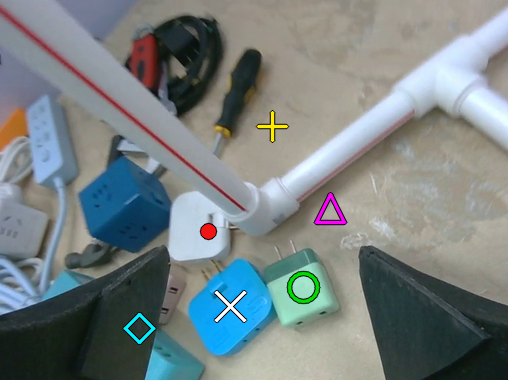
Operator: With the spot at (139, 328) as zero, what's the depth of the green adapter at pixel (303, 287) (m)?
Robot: 0.124 metres
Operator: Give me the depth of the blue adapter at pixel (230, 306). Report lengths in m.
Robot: 0.265 metres
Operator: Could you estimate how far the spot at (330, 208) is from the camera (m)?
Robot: 0.283 metres
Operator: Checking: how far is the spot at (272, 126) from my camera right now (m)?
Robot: 0.348 metres
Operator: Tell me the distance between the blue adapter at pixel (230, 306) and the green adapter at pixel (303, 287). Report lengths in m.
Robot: 0.062 metres
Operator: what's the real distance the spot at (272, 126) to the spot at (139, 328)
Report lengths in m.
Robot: 0.264 metres
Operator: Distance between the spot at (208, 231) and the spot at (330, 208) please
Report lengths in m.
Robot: 0.105 metres
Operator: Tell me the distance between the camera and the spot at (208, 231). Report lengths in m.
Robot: 0.303 metres
